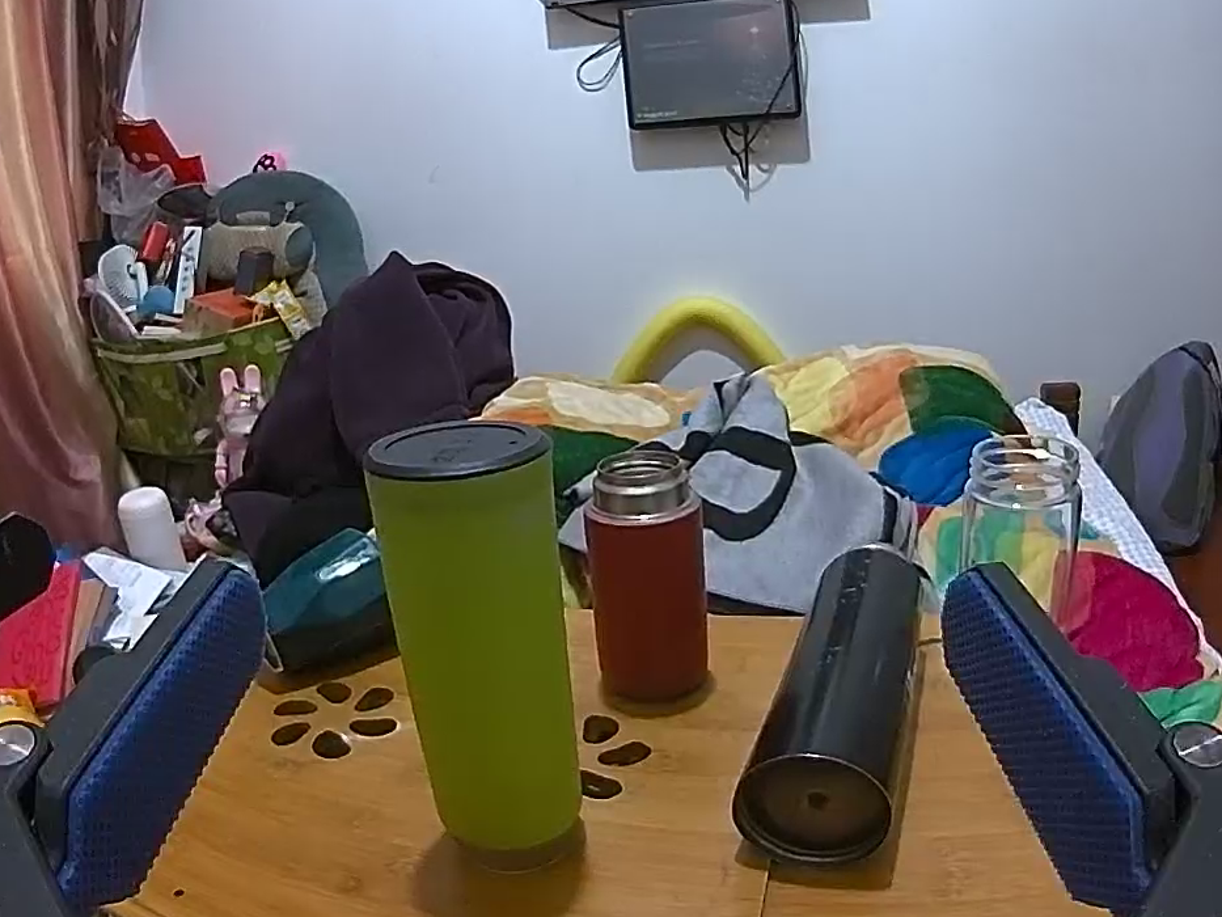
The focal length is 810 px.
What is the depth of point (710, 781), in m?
0.34
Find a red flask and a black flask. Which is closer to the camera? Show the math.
Red flask: at (648, 578), depth ≈ 39.4 cm
Black flask: at (832, 709), depth ≈ 29.1 cm
Depths: 29.1 < 39.4
Answer: black flask
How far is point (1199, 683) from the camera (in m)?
0.46
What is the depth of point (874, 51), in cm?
172.3
